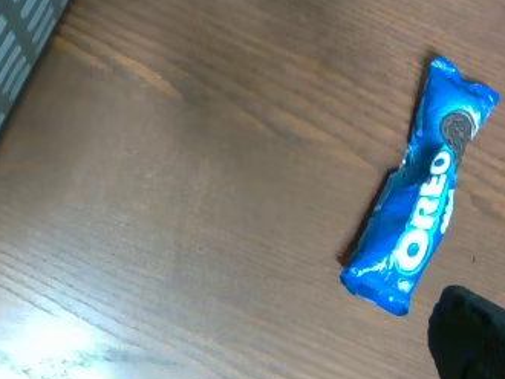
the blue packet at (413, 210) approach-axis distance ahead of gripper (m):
0.216
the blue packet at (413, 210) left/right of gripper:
right
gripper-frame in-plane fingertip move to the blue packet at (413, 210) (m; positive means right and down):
0.154, 0.124
